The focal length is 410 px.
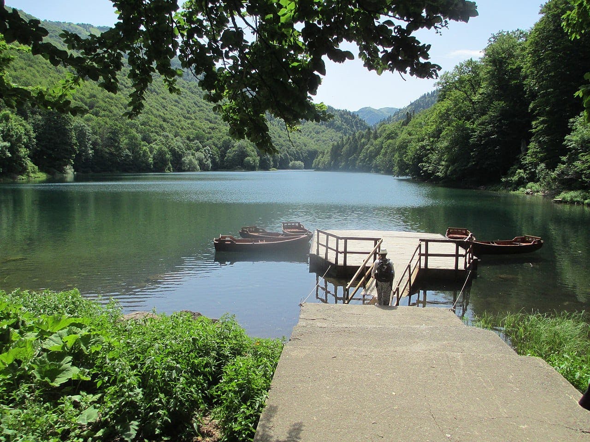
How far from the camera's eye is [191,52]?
497 cm

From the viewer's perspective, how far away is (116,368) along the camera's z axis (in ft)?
13.1

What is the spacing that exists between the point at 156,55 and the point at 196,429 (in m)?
4.12

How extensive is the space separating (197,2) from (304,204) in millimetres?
40128

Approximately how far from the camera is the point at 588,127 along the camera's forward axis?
33188 mm

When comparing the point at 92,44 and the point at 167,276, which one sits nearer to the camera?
the point at 92,44

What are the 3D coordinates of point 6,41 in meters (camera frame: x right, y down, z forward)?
(-2.66, -1.66, 3.81)

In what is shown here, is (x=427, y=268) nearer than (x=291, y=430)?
No

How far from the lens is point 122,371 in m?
3.92

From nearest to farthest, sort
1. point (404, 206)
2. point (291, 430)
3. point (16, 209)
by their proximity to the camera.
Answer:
point (291, 430)
point (16, 209)
point (404, 206)

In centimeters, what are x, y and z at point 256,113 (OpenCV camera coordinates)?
(-46, -127, 485)

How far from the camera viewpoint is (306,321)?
780 cm

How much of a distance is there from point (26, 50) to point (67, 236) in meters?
20.8

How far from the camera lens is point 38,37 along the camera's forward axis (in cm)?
399

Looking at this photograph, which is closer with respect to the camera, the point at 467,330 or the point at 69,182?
the point at 467,330

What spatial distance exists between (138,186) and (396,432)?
218 ft

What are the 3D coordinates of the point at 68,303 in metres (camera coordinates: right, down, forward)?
(-3.78, 1.37, 6.90)

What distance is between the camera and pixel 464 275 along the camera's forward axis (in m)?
15.8

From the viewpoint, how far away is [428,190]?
198 ft

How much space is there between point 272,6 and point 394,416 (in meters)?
4.32

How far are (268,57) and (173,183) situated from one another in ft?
248

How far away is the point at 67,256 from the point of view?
64.8 ft

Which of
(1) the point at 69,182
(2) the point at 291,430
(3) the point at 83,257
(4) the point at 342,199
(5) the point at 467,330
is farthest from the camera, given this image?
(1) the point at 69,182
